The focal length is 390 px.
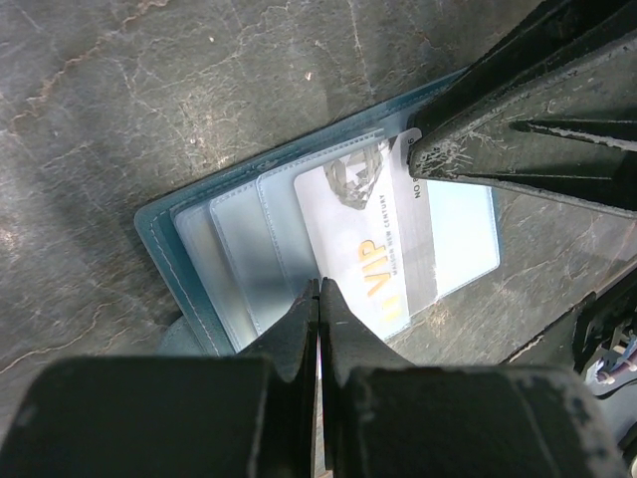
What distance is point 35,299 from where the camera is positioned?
11.0cm

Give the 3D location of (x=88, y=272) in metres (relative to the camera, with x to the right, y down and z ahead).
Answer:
(-0.071, 0.010, 0.116)

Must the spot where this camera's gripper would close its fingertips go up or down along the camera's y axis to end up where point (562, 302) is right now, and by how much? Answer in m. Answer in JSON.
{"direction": "down", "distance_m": 0.030}

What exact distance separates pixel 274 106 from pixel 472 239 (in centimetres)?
12.2

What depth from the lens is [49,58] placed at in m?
0.095

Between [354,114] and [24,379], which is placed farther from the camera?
[354,114]

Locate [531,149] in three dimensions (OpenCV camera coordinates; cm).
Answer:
(6.9, -3.0, 12.8)

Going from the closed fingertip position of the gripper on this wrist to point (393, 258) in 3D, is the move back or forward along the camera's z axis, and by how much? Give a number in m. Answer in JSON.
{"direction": "forward", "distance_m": 0.020}

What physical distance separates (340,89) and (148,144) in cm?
6.9

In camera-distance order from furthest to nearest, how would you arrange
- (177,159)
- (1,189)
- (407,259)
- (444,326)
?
(444,326) > (407,259) > (177,159) > (1,189)

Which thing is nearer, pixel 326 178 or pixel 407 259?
pixel 326 178

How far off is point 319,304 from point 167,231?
2.05 inches

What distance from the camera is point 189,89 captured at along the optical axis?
0.114m

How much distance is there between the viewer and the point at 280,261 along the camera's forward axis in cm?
13.9

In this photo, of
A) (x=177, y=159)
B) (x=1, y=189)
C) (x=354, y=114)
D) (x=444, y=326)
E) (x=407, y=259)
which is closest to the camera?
(x=1, y=189)

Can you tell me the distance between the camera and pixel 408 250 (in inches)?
6.79

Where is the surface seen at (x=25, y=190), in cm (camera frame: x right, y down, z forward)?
(-7.8, -1.3, 10.1)

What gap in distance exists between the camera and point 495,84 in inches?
5.49

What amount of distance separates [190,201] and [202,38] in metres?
0.047

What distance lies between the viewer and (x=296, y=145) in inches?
5.31

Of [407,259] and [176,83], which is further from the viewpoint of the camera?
[407,259]

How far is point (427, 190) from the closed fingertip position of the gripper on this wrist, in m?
0.063

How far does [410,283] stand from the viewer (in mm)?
182

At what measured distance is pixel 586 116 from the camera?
0.118 meters

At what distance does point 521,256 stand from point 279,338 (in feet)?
0.691

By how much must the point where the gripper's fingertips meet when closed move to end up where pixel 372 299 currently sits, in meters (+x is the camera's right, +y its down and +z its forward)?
(0.023, 0.006, 0.023)

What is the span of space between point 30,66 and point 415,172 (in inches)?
4.54
